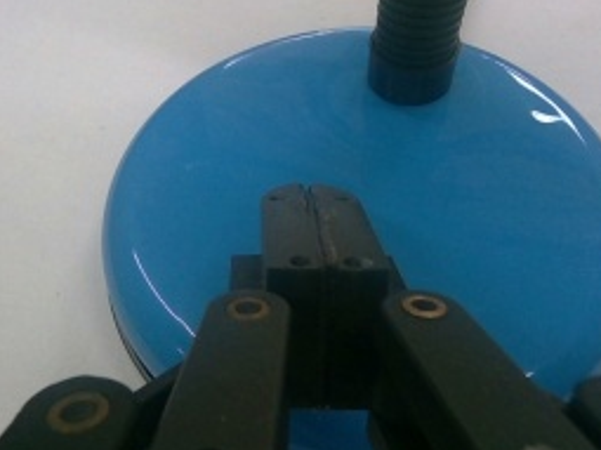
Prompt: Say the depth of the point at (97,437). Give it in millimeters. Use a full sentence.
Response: The z-distance from the camera to the point at (97,437) is 53 mm.

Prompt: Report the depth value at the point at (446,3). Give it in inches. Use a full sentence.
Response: The depth of the point at (446,3) is 5.2 in.

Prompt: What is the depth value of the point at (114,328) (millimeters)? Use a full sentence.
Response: The point at (114,328) sits 138 mm from the camera.

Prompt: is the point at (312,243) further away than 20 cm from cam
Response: no

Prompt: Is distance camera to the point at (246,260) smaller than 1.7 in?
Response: no

